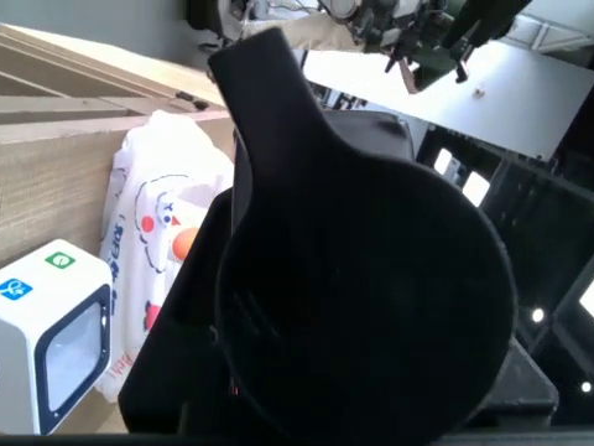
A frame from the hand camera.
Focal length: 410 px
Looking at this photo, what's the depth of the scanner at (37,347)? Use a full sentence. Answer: Looking through the camera, the scanner at (37,347) is about 9.6 in away.
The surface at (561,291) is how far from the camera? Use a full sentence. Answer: The picture puts the surface at (561,291) at a depth of 136.8 in.
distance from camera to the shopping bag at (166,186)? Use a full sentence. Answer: The depth at the shopping bag at (166,186) is 13.9 in.
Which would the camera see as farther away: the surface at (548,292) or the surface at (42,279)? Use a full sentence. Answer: Between the surface at (548,292) and the surface at (42,279), the object deeper in the scene is the surface at (548,292).
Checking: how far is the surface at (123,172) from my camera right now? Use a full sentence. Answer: The surface at (123,172) appears at a camera distance of 14.4 in.
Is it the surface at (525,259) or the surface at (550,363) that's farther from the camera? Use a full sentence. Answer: Of the surface at (525,259) and the surface at (550,363), the more remote from the camera is the surface at (525,259).
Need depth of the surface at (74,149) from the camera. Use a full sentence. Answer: Measured from the camera, the surface at (74,149) is 11.9 in away.
